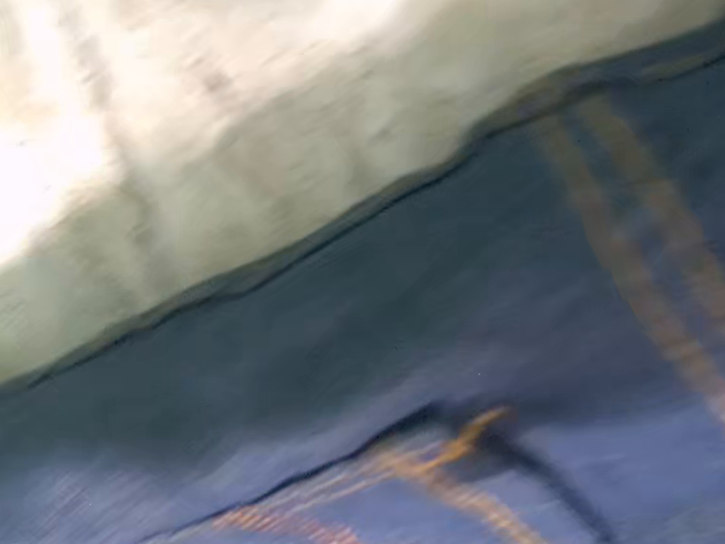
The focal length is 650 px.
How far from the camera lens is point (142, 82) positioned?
0.13 m

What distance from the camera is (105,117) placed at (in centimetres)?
12.9

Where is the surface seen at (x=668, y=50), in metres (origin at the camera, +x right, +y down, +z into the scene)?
(0.048, -0.032, 0.110)

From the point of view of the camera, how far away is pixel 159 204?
135 mm

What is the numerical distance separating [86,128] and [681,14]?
110 millimetres

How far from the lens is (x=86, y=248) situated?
0.14 metres

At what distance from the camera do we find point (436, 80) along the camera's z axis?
12.0 cm

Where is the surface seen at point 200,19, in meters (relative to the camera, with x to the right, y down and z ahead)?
(-0.031, -0.044, 0.121)

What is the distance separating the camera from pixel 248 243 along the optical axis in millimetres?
135

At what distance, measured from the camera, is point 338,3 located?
0.386 feet

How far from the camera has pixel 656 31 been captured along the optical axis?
11.4 cm

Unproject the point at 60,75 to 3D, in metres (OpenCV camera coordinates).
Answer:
(-0.061, -0.037, 0.128)

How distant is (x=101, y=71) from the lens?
12.6 cm

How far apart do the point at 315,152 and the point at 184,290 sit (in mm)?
42
